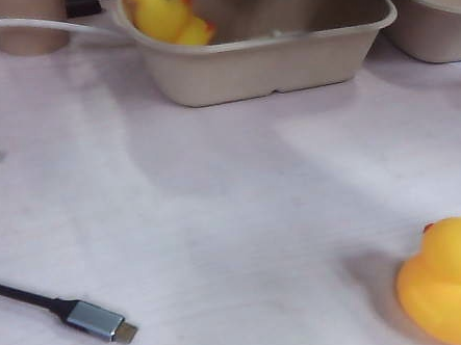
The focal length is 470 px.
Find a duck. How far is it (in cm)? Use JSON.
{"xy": [168, 15], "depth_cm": 30.9}
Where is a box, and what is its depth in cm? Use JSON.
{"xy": [253, 77], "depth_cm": 30.5}
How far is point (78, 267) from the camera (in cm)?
22.0
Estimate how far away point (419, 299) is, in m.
0.197
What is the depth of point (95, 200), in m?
0.250
